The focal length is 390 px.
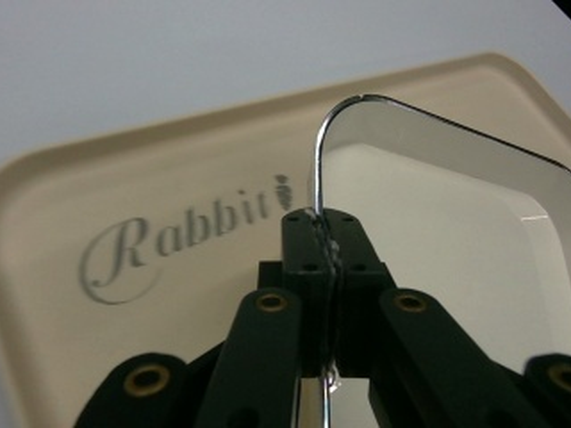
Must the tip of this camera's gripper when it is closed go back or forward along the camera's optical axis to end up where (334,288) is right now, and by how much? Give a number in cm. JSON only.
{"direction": "back", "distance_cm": 3.4}

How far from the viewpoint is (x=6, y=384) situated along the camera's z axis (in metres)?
0.124

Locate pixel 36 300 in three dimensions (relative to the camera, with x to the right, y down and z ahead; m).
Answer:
(-0.090, 0.031, 0.138)

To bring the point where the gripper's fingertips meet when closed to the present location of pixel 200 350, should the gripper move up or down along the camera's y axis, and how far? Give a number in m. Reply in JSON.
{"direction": "down", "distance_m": 0.046}

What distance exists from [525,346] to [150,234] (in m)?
0.172

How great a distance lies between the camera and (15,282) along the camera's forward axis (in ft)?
0.453

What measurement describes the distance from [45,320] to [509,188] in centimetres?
21.4

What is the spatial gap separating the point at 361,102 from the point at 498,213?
9.2cm

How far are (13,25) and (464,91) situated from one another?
295 millimetres

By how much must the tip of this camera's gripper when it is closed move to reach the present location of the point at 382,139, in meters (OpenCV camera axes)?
(0.034, -0.040, 0.062)

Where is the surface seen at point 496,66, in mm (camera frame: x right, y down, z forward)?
(179, -125, 325)

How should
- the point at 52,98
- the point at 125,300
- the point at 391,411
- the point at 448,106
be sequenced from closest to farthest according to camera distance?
the point at 391,411 < the point at 125,300 < the point at 52,98 < the point at 448,106

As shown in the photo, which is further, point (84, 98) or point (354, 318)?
point (84, 98)

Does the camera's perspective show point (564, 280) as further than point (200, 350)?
Yes

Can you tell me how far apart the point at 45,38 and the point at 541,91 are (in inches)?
13.94

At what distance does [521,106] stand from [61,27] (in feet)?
1.093

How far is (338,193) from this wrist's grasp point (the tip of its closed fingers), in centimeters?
4.9

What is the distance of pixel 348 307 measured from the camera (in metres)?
0.077

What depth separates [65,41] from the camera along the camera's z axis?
0.197 metres

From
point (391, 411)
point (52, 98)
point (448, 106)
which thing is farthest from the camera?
point (448, 106)

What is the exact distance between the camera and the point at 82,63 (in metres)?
0.195

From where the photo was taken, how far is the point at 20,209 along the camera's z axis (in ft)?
0.493

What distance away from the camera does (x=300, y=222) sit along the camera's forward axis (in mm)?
98

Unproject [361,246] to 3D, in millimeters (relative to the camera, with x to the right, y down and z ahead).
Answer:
(17, 7, 86)

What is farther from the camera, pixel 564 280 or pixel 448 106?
pixel 448 106

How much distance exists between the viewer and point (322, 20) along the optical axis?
0.926ft

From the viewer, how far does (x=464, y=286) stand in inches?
6.66
